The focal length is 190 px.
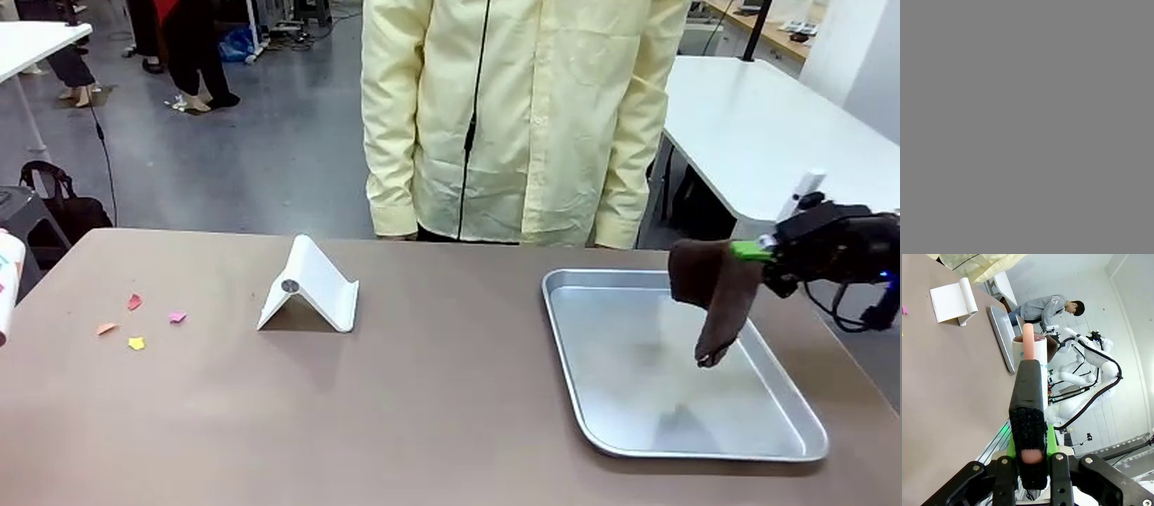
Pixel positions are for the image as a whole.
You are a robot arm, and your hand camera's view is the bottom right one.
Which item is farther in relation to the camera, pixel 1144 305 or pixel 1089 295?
pixel 1089 295

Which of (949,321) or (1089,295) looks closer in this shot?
(949,321)

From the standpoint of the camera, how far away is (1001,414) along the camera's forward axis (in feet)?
2.194

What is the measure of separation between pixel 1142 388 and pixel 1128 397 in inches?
15.63

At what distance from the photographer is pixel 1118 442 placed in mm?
4140

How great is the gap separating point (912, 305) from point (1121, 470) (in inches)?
161.61

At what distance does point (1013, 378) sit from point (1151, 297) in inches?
111.59

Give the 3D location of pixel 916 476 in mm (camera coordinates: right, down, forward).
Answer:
(-183, 156, 244)

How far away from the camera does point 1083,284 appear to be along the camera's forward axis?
3982mm

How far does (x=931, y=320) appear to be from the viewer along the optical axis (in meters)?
0.413

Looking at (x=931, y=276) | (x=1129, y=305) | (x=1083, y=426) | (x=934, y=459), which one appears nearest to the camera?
(x=934, y=459)

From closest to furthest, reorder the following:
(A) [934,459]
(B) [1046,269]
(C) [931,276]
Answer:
1. (A) [934,459]
2. (C) [931,276]
3. (B) [1046,269]

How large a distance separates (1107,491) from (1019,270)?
4.363 metres

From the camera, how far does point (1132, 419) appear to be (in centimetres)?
401.6

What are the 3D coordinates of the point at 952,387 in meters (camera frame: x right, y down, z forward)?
(-0.181, 0.017, 0.432)

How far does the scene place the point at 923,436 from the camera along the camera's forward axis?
0.962 feet

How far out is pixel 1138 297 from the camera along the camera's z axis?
285.2 cm

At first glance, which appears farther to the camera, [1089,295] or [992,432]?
[1089,295]

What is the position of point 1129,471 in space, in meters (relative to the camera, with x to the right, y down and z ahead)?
(2.001, 1.784, 3.042)

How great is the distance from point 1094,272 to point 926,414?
4799mm

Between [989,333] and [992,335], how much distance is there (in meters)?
0.039

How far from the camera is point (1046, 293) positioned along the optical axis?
4.205 metres

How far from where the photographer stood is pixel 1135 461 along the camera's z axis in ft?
10.645
